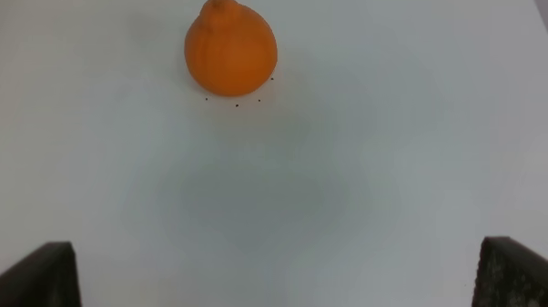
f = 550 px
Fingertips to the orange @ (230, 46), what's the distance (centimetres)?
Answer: That's about 35.0 cm.
